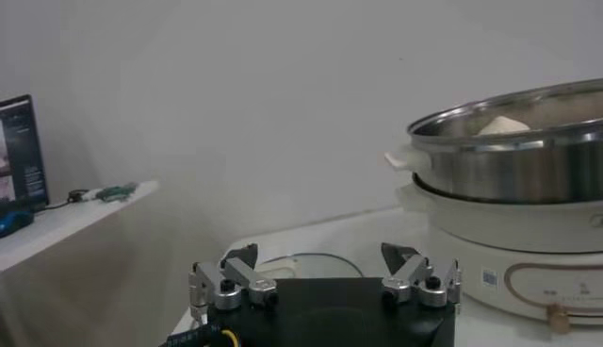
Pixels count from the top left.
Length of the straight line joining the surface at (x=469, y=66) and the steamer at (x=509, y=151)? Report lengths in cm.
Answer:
Just about 43.1cm.
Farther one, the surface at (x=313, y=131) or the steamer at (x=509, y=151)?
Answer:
Probably the surface at (x=313, y=131).
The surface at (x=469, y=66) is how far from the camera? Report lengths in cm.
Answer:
Its depth is about 63.6cm.
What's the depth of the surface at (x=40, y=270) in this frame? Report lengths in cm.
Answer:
Somewhere near 89.6cm.
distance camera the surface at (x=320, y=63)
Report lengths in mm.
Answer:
667mm from the camera.
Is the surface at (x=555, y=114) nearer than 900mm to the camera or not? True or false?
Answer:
True.
